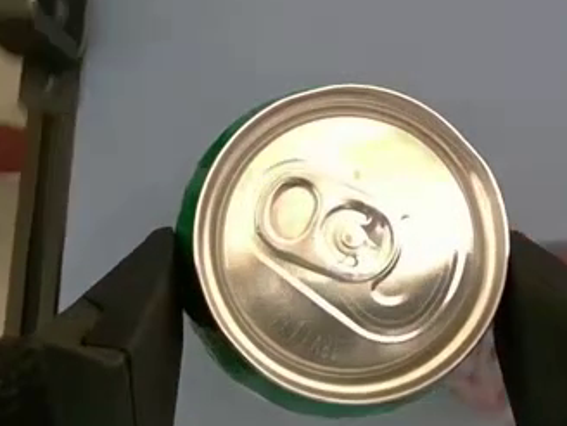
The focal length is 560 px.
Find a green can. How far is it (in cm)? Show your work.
Location: (343, 236)
Edge pixels: (320, 89), (371, 412)
Apparent size = √((371 - 320)² + (412 - 89)²) = 327 px
Real size ≈ 5.2 cm
Distance = focal length × real size / apparent size = 560 × 5.2 / 327 = 8.9 cm
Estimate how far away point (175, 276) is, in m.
0.087
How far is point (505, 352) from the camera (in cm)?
9.4
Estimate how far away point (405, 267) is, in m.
0.091
